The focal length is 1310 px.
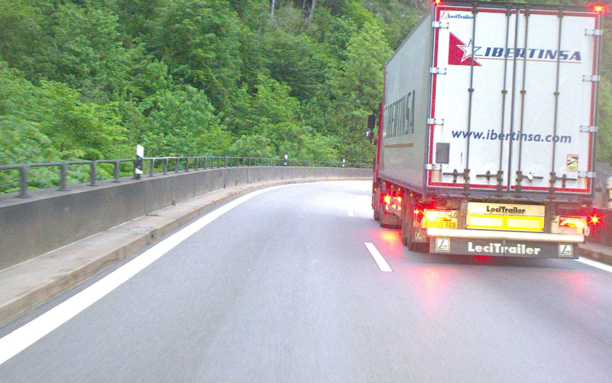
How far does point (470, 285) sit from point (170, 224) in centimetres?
857

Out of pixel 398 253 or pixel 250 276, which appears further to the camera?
pixel 398 253

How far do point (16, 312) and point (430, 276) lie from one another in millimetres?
7745

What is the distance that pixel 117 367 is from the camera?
9.69 meters

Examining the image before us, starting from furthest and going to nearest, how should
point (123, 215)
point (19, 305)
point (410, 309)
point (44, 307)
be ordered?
point (123, 215), point (410, 309), point (44, 307), point (19, 305)

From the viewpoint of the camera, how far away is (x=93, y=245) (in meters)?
18.3

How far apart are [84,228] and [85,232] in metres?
0.08

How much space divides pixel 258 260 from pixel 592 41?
19.0 ft

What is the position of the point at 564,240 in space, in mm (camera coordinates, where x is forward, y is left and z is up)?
(18712, -3711, -705)

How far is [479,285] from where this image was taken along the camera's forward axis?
16.8 meters

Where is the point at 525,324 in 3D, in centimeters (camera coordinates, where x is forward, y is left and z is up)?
(1268, -214, -128)

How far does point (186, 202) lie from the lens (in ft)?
103

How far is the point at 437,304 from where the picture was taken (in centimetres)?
1425

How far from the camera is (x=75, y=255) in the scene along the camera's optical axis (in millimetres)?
16625

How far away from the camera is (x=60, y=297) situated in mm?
13229

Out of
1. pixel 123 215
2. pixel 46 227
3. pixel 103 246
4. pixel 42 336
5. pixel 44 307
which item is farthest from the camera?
pixel 123 215

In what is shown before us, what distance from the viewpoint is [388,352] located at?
10.6m

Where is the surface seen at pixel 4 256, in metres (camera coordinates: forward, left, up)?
(13.71, 3.15, -0.67)

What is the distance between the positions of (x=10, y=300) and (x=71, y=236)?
535 cm

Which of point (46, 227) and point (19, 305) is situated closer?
point (19, 305)

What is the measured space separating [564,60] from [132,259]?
22.0ft

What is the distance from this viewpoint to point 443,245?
21.2m

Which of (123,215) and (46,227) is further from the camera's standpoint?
(123,215)
